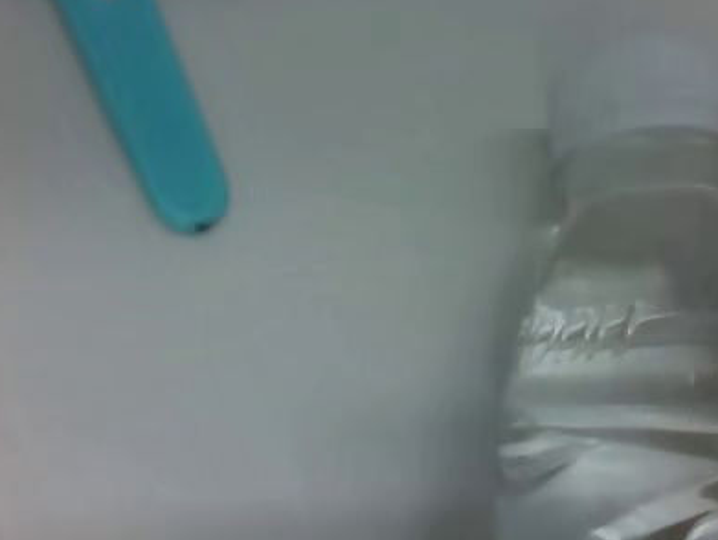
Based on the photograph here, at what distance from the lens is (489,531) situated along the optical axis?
0.665ft

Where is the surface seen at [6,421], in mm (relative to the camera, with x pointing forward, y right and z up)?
(198, -61, -26)

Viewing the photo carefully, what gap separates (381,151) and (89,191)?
2.19 inches

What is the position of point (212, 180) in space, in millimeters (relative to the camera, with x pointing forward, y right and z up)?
(210, -28, 17)

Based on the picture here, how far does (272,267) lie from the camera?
0.688 ft

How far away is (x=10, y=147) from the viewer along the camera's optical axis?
0.209 meters

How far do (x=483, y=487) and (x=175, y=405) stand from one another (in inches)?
2.27

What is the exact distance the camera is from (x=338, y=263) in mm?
212

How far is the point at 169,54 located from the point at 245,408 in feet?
0.226

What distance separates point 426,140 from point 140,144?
0.055m

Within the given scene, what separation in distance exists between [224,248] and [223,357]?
2.0 cm

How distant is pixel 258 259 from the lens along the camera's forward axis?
0.210m

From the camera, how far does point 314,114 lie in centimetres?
21.8

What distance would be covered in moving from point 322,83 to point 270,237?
0.110 ft

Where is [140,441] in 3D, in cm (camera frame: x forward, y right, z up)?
(19.9, -3.8, -3.0)

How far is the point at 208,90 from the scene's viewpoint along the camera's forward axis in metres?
0.217

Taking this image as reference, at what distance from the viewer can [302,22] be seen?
8.78 inches

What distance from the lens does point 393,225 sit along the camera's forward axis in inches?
8.45
